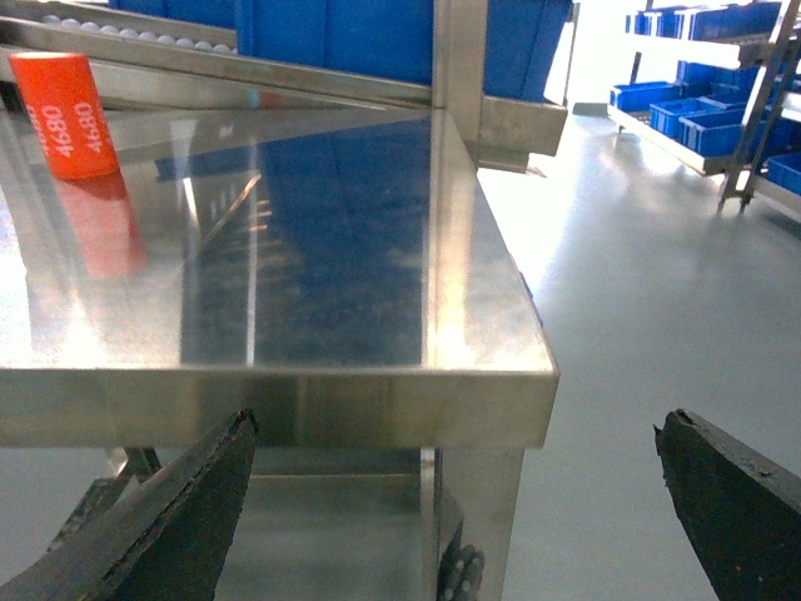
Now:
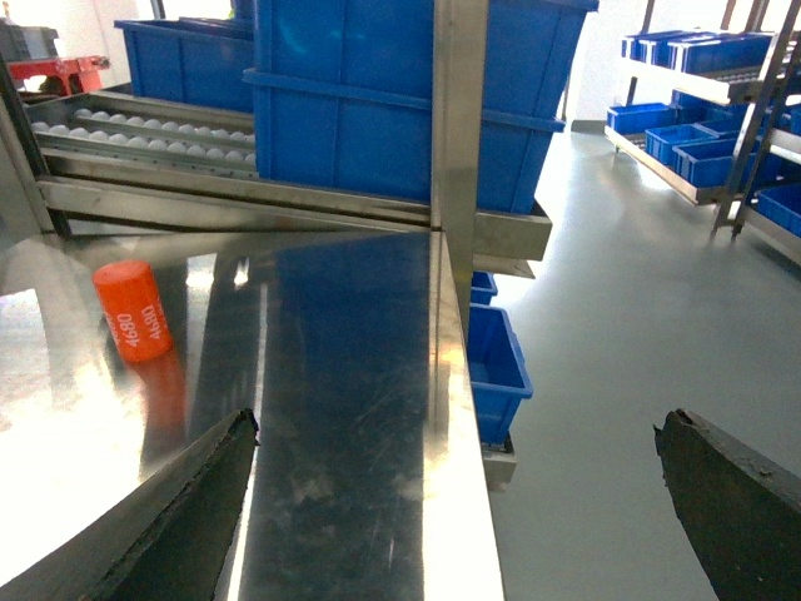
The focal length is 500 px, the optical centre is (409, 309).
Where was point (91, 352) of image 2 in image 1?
[15, 171]
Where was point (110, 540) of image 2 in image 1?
on the gripper
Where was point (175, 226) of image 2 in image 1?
[144, 102]
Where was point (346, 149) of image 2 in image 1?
[337, 24]
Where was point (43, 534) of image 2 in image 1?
out of view
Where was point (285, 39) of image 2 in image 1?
out of view
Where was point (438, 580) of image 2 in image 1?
[449, 329]
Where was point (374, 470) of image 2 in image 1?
[361, 246]
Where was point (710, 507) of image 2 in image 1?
on the gripper
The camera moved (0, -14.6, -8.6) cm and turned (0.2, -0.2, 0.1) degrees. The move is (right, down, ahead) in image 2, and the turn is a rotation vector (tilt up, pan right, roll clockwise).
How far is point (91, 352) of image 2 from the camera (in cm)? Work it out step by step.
Same point in image 1: (15, 171)
Lens distortion: small
With the camera's turn undone = (15, 171) rotated by (-0.2, 0.2, -0.1) degrees = (18, 174)
Parallax in y = 174 - 352 = -178 px
Pixels from centre = 174 - 309 = -135 px
Depth = (focal length * move down - pixels from centre * move ahead) / parallax = (500 * (-14.6) - (-135) * (-8.6)) / (-178) = (-7300 - 1161) / (-178) = -8461 / (-178) = 47.5 cm
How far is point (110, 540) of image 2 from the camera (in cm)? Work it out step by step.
Same point in image 1: it moves with the camera, so can't triangulate
Estimated depth ≈ 6.4 cm
